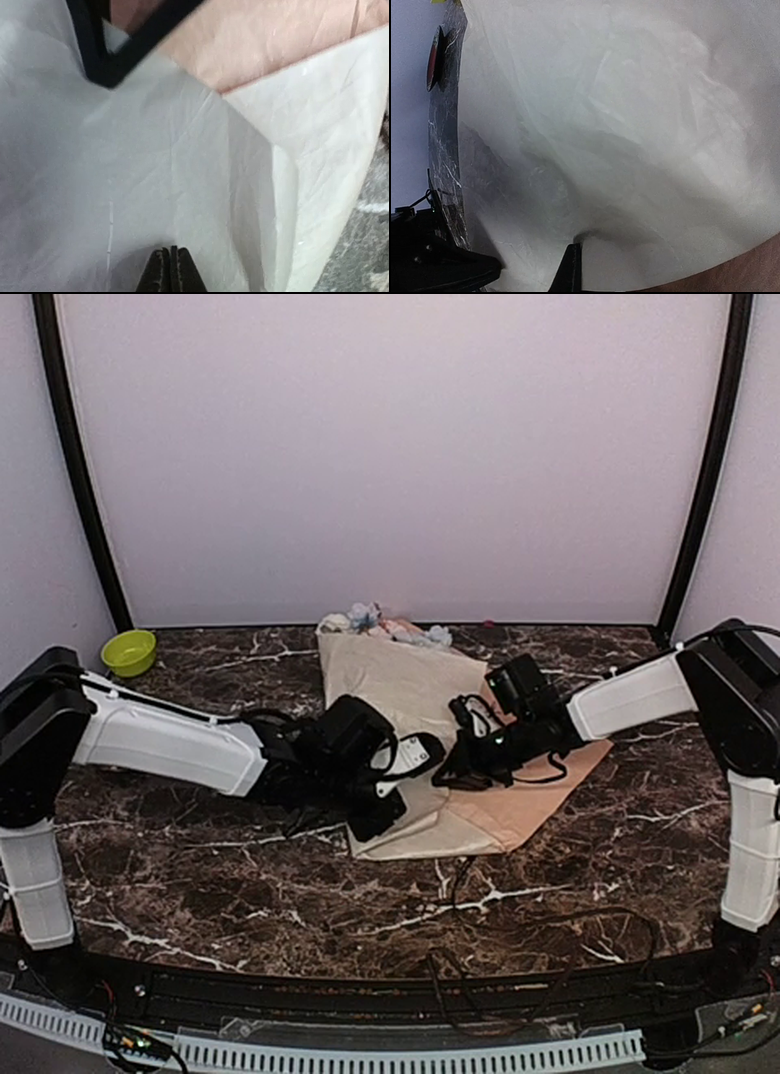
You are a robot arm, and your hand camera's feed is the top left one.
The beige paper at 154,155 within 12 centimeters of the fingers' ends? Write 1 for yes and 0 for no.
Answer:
1
